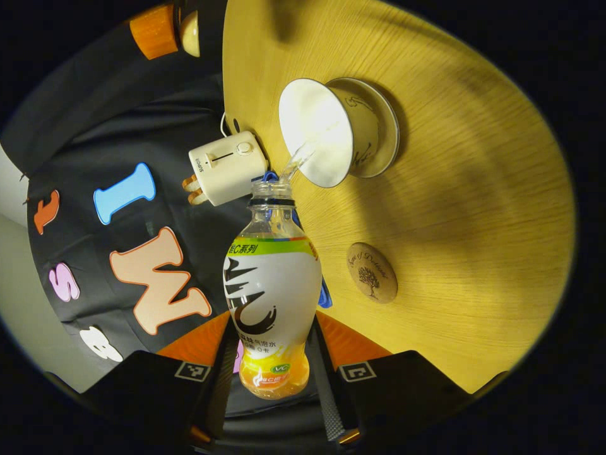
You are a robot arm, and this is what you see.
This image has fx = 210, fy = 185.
Prompt: Range to pixel (309, 296)?
[A] 10.2 cm
[B] 21.0 cm
[C] 14.7 cm
[D] 30.1 cm
Response: A

Prompt: Range to pixel (226, 378)?
[A] 6.8 cm
[B] 1.4 cm
[C] 2.3 cm
[D] 4.0 cm
Response: A

Prompt: Range to pixel (195, 287)?
[A] 117.0 cm
[B] 257.3 cm
[C] 24.2 cm
[D] 53.2 cm
Response: D

Prompt: Range to pixel (130, 198)?
[A] 193.2 cm
[B] 100.5 cm
[C] 52.2 cm
[D] 371.5 cm
Response: C

